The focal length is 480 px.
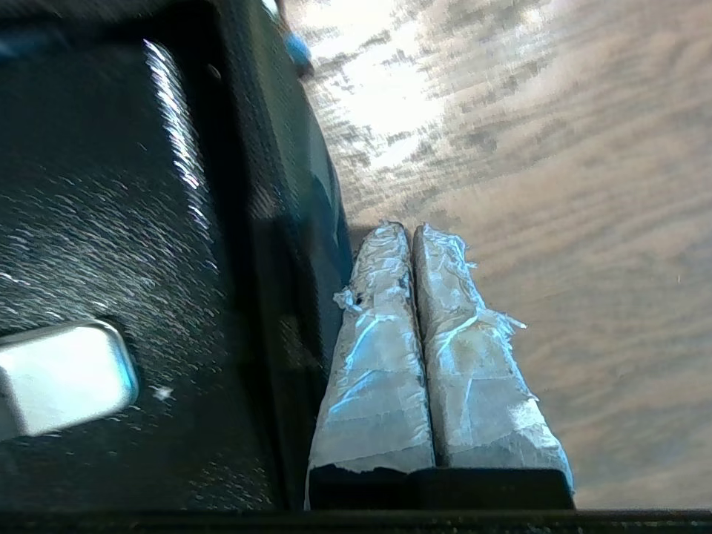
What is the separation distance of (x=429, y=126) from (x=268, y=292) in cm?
17.6

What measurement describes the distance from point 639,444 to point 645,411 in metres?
0.022

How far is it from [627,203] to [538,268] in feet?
0.205

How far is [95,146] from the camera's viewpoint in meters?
0.118

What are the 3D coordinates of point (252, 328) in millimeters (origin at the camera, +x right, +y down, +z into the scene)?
(-28, 16, 129)

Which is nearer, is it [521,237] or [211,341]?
[211,341]

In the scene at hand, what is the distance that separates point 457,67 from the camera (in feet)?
0.832

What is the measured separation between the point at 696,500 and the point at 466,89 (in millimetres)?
303

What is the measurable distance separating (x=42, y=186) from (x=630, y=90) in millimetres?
277

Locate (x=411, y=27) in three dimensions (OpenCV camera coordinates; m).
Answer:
(0.029, -0.125, 0.250)

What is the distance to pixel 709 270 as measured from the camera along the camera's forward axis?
27.6 centimetres

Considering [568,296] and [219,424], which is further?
[568,296]

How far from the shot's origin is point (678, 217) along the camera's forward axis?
27.0 centimetres

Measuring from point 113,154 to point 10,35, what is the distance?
0.035m

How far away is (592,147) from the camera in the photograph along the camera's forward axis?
26.2 cm

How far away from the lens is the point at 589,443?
295mm

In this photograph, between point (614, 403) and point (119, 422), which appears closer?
point (119, 422)

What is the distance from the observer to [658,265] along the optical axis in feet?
0.902

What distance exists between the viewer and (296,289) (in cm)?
11.6

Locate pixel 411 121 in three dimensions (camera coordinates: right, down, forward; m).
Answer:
(0.030, -0.079, 0.258)

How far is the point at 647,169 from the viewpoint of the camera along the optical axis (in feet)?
0.868
